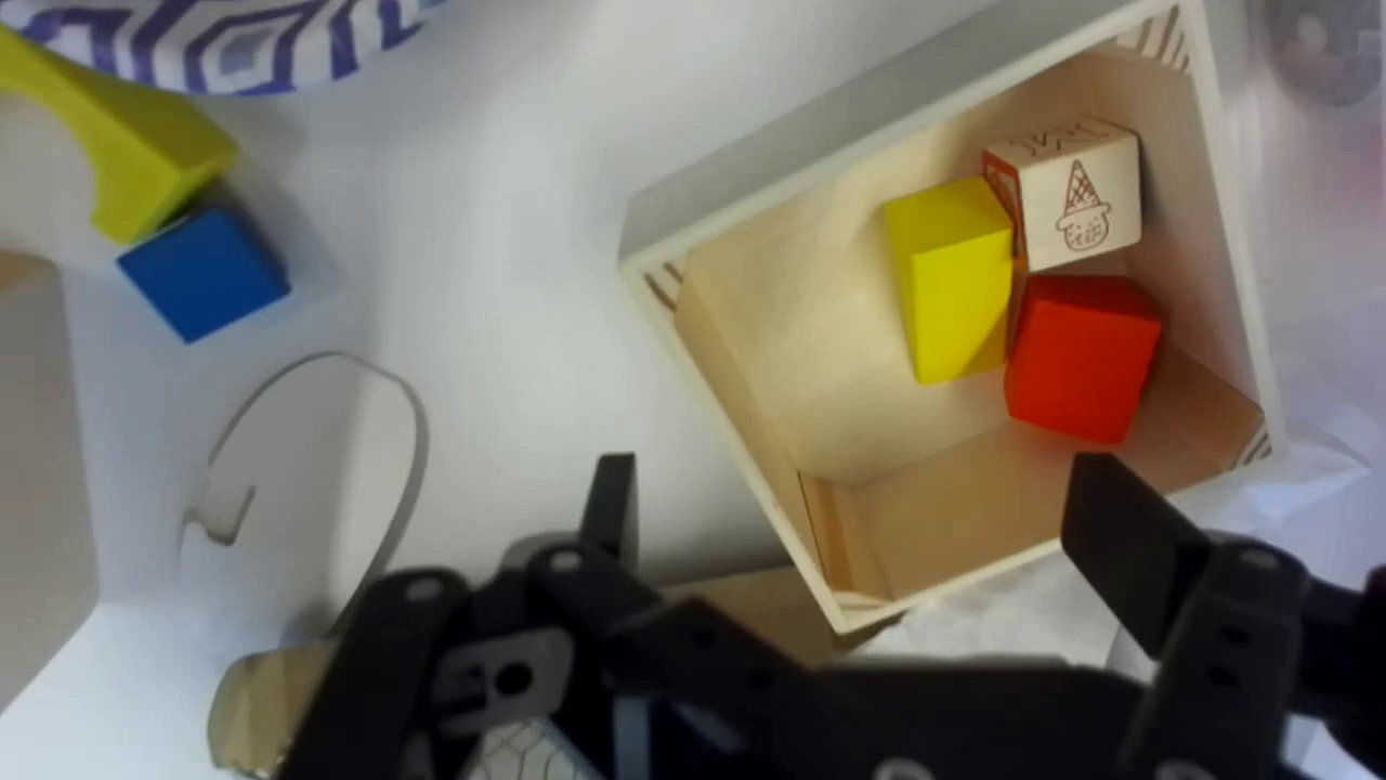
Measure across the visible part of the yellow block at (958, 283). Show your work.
Physical size ≈ 6.1 cm
Edges: (938, 186), (977, 372)
Size in the image = √((977 − 938)² + (372 − 186)²) = 190 px
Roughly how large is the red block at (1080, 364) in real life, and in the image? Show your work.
Physical size ≈ 4.8 cm
Edges: (1065, 434), (1101, 277)
Size in the image = √((1101 − 1065)² + (434 − 277)²) = 161 px
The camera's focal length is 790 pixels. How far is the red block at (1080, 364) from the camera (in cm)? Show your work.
Distance = focal length × physical size ÷ size in the image = 790 × 4.8 ÷ 161 = 23.6 cm
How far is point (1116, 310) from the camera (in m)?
0.221
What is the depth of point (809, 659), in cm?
25.0
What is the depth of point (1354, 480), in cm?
22.9
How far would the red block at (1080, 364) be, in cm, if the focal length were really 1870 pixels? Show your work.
Distance = focal length × physical size ÷ size in the image = 1870 × 4.8 ÷ 161 = 55.8 cm
